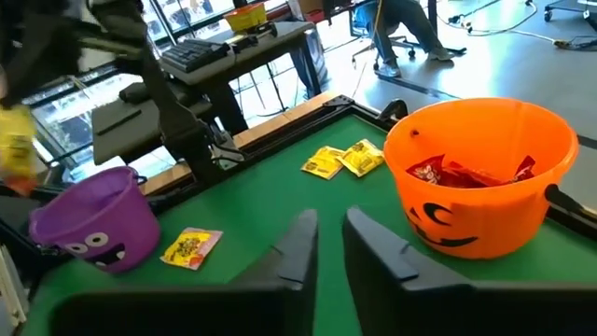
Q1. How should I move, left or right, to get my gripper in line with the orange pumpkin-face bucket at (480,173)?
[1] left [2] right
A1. [2]

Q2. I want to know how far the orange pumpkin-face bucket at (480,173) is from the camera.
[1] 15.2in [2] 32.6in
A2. [1]

